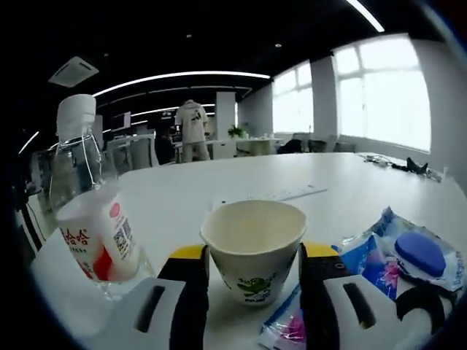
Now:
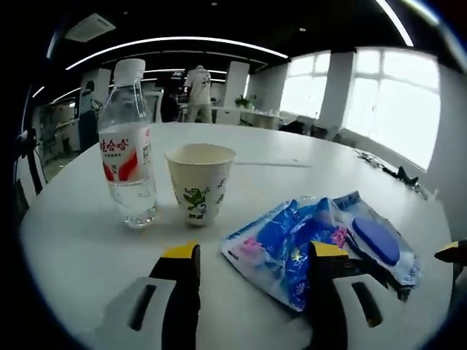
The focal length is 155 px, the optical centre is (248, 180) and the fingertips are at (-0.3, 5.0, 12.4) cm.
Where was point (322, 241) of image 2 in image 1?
[376, 289]
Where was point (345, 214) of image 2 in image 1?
[386, 239]
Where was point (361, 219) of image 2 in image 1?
[402, 238]
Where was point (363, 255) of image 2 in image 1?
[416, 282]
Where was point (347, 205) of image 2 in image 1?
[385, 228]
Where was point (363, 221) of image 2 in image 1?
[404, 240]
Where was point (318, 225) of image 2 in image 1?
[370, 270]
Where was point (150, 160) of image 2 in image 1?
[132, 245]
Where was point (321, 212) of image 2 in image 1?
[370, 253]
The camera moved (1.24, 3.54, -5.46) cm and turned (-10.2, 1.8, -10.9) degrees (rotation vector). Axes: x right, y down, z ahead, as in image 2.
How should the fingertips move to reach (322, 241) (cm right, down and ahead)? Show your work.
In image 1: (376, 289)
Lens distortion: too large to triangulate
Depth by eye ≈ 15.2 cm
Right of the camera ≈ 8.3 cm
Down from the camera ≈ 7.0 cm
Offset = (right, down, depth) − fingertips = (8.3, 7.0, 15.2) − (-0.3, 5.0, 12.4) = (8.6, 2.0, 2.8) cm
Between the fingers? no
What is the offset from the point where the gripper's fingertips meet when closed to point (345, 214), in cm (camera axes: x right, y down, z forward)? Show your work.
In image 1: (386, 239)
Lens distortion: too large to triangulate
Depth by eye ≈ 21.9 cm
Right of the camera ≈ 16.2 cm
Down from the camera ≈ 5.7 cm
Offset = (right, down, depth) − fingertips = (16.2, 5.7, 21.9) − (-0.3, 5.0, 12.4) = (16.5, 0.7, 9.5) cm
Between the fingers? no
